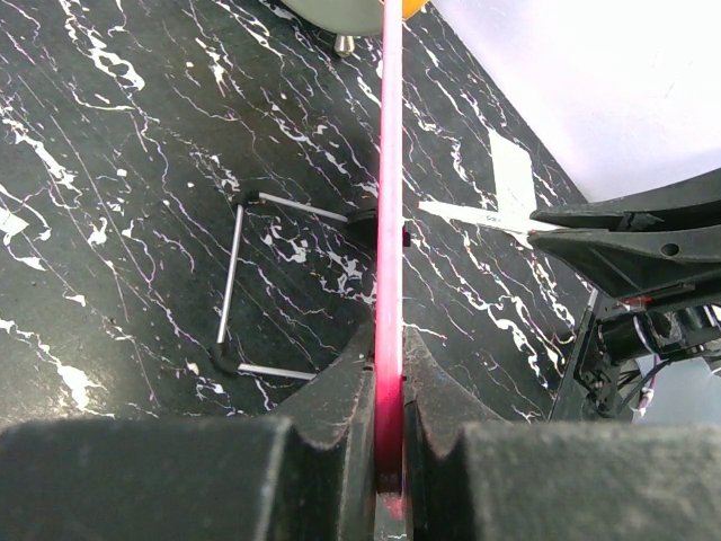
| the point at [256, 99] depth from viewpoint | 18.4 in |
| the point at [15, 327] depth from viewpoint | 11.6 in |
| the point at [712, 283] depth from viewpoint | 10.8 in |
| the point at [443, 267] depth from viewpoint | 20.6 in |
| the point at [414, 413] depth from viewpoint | 3.2 in |
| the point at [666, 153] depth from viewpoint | 28.4 in |
